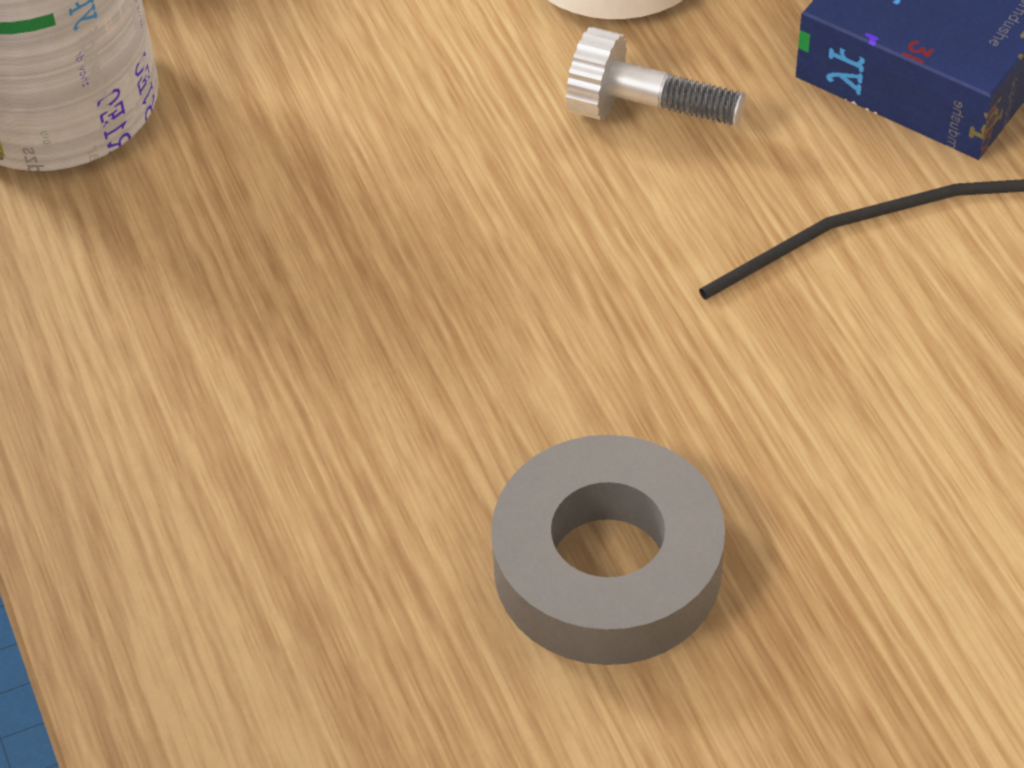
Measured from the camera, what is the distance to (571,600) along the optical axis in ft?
2.12

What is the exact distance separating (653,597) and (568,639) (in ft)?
0.09

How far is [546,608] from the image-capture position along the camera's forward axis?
2.111 feet

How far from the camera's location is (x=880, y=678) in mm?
649

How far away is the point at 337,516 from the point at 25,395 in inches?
4.25

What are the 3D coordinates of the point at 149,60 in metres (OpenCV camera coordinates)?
(-0.119, -0.106, 0.771)

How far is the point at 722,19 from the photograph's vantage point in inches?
31.78

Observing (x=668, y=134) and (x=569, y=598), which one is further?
(x=668, y=134)

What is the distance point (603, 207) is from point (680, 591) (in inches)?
6.30

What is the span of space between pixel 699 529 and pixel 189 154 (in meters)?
0.23

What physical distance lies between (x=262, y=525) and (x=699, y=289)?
156mm

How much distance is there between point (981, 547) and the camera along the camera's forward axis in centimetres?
67.4

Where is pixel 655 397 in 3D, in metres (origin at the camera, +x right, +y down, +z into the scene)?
(0.043, 0.004, 0.710)

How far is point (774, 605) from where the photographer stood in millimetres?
664

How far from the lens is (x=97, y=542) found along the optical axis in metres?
0.68

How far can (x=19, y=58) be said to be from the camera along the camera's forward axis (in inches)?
28.53

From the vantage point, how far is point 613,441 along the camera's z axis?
0.68 meters

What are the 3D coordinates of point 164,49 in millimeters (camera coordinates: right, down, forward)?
(-119, -115, 806)

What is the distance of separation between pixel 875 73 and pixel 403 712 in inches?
10.58

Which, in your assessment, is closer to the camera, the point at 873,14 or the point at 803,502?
the point at 803,502
